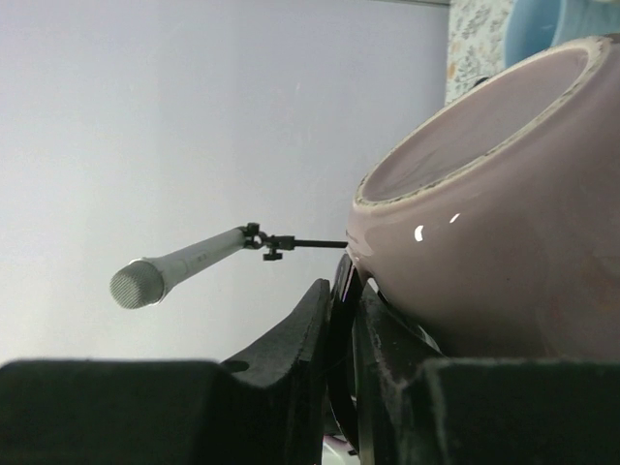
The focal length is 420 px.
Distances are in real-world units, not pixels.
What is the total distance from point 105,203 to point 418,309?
80.5cm

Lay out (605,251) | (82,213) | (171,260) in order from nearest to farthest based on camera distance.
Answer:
(605,251), (171,260), (82,213)

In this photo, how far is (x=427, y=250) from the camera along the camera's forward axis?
0.312ft

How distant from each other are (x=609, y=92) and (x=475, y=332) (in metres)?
0.06

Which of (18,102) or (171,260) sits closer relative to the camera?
(171,260)

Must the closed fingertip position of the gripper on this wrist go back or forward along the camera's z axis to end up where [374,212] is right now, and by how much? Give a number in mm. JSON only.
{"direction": "back", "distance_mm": 40}

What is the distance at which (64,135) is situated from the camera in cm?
78.8

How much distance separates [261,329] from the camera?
32.36 inches

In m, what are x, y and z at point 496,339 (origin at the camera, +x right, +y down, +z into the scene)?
(0.045, 0.026, 0.096)

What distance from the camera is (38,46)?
0.78 m

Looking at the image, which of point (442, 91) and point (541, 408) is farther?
point (442, 91)

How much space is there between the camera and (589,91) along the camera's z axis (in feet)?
0.29

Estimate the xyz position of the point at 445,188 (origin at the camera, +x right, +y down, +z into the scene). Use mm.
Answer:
(31, -10, 94)

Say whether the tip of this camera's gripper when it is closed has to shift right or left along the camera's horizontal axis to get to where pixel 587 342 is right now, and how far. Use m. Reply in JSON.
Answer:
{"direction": "right", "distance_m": 0.053}

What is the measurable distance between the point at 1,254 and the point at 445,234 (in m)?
0.91

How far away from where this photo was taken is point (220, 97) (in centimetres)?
80.0

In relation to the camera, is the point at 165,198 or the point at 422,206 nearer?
the point at 422,206

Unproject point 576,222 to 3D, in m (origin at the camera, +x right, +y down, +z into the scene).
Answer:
(0.057, -0.002, 0.085)

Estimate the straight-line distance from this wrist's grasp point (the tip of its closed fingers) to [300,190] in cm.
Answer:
67.4

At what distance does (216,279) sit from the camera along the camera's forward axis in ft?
2.67

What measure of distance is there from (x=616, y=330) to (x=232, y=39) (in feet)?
2.73

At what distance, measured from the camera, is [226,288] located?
0.82 metres

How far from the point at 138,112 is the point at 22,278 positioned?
1.201ft

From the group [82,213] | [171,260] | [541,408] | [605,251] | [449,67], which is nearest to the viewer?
[541,408]

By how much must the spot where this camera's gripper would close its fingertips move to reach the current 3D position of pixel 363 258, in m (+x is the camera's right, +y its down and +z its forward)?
(0.003, -0.013, -0.036)

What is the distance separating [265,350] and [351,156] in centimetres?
75.6

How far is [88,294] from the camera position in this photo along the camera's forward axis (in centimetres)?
80.3
